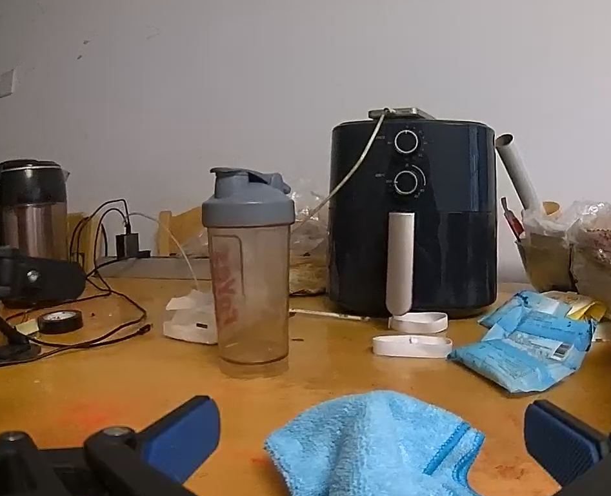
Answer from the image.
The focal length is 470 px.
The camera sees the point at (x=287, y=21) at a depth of 1156 millimeters.
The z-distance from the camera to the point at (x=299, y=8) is 1142 millimeters.
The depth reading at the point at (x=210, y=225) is 472 millimeters.
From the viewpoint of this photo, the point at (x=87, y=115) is 1368 millimeters away.
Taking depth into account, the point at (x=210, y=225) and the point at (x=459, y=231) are 374 millimeters apart.
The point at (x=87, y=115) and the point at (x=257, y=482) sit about 1388 millimeters from each other.
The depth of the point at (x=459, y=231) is 671 millimeters.
